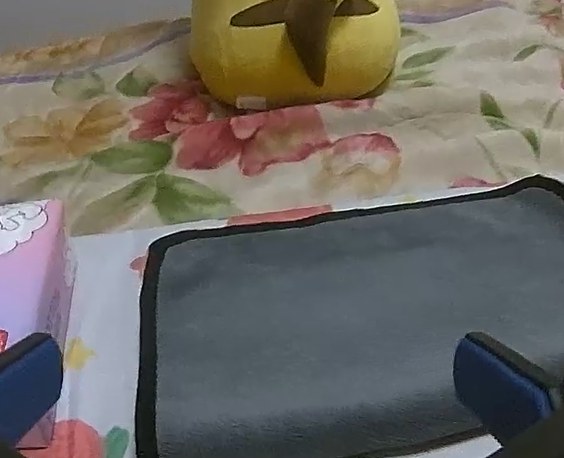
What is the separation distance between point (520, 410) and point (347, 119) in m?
0.53

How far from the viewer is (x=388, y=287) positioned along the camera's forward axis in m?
0.37

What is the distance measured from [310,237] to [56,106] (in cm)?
43.9

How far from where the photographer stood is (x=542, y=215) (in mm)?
414

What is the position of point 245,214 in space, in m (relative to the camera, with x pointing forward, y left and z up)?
(0.470, 0.028, 0.011)

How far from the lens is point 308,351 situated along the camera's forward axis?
0.32m

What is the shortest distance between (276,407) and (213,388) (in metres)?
0.03

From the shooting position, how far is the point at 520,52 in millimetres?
754

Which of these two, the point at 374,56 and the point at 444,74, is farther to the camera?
the point at 444,74

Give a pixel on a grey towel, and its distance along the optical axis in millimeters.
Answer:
[338,327], 337 millimeters

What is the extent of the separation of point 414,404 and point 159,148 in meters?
0.39

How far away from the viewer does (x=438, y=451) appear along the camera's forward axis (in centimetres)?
28.1

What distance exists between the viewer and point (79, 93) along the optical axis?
72.6 cm

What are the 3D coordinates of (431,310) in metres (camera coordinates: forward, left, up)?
(0.342, -0.086, -0.047)

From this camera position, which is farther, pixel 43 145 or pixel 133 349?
pixel 43 145

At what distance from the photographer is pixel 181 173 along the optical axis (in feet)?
1.82

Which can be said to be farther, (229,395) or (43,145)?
(43,145)

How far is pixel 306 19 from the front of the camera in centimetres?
56.6
